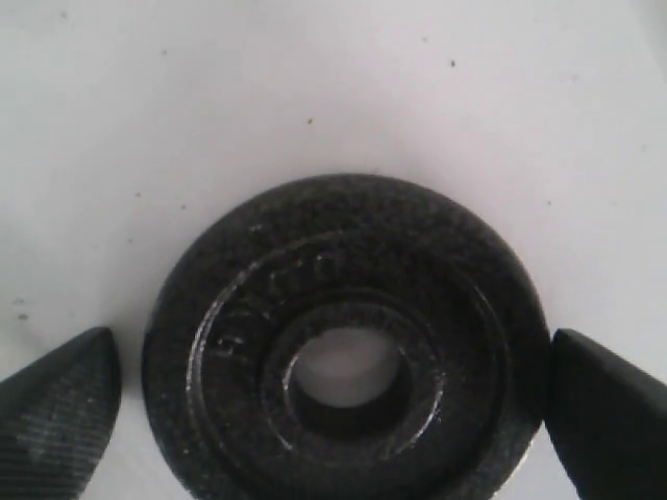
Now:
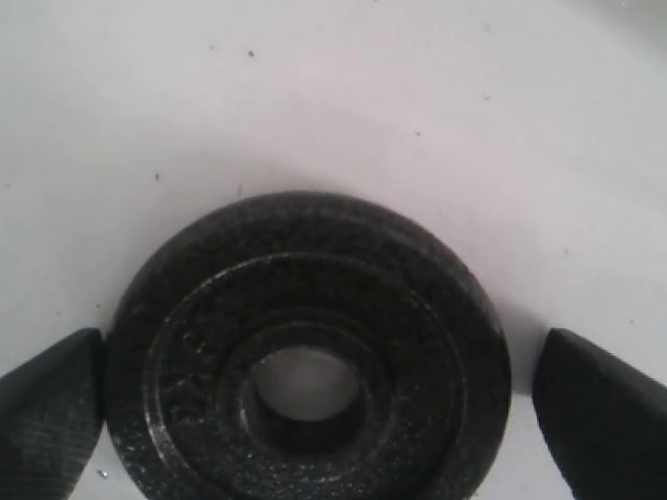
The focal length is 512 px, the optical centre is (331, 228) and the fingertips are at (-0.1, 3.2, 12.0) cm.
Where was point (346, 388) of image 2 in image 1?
[384, 374]
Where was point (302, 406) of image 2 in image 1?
[337, 393]
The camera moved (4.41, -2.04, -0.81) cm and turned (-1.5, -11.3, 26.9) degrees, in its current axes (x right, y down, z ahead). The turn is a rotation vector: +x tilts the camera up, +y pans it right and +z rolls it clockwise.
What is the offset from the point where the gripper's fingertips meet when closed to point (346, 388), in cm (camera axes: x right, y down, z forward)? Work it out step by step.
Same point in image 1: (384, 374)
Lens distortion: small
With the camera's turn undone = (384, 374) rotated by (1.5, 11.3, -26.9) degrees = (547, 302)
Parallax in x = 547 − 346 = 201 px
Pixels from centre = 547 − 331 = 216 px
Depth = (focal length × move right − pixels from centre × move ahead) ÷ parallax = (512 × 4.41 − 216 × (-0.81)) ÷ 201 = (2257.92 − (-174.96)) ÷ 201 = 2432.88 ÷ 201 = 12.1 cm
Right of the camera = (x − centre x) × depth ÷ focal length = (346 − 331) × 12.1 ÷ 512 = 0.4 cm
Down from the camera = (y − centre y) × depth ÷ focal length = (388 − 228) × 12.1 ÷ 512 = 3.8 cm
From the fingertips = (right, down, depth) − fingertips = (0.4, 3.8, 12.1) − (-0.1, 3.2, 12.0) = (0.5, 0.6, 0.1) cm
Between the fingers? yes
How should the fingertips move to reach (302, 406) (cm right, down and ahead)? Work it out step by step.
Same point in image 1: (337, 393)
Lens distortion: small
With the camera's turn undone = (337, 393) rotated by (1.5, 11.3, -26.9) degrees = (509, 340)
Parallax in x = 509 − 302 = 207 px
Pixels from centre = 509 − 331 = 178 px
Depth = (focal length × move right − pixels from centre × move ahead) ÷ parallax = (512 × 4.41 − 178 × (-0.81)) ÷ 207 = (2257.92 − (-144.18)) ÷ 207 = 2402.1 ÷ 207 = 11.6 cm
Right of the camera = (x − centre x) × depth ÷ focal length = (302 − 331) × 11.6 ÷ 512 = -0.7 cm
Down from the camera = (y − centre y) × depth ÷ focal length = (406 − 228) × 11.6 ÷ 512 = 4.0 cm
From the fingertips = (right, down, depth) − fingertips = (-0.7, 4.0, 11.6) − (-0.1, 3.2, 12.0) = (-0.6, 0.8, -0.4) cm
Between the fingers? yes
